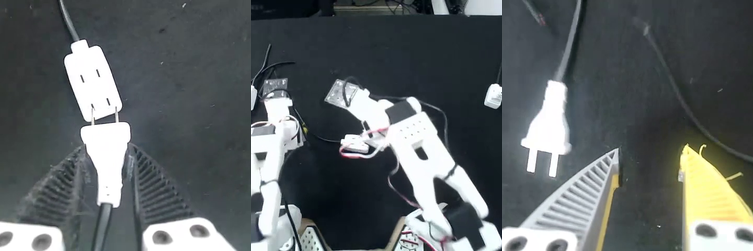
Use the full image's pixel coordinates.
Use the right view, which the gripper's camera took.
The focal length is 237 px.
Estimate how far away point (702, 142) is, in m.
0.148
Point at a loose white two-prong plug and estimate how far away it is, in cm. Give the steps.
Position in the image: (547, 128)
Edges: (531, 121), (568, 137)
Apparent size = sqrt((568 - 531)^2 + (137 - 121)^2) = 40 px
Physical size ≈ 2.2 cm
Distance from the camera = focal length * physical size / apparent size = 237 * 2.2 / 40 = 13.0 cm
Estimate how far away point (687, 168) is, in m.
0.108
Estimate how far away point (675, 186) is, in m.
0.149
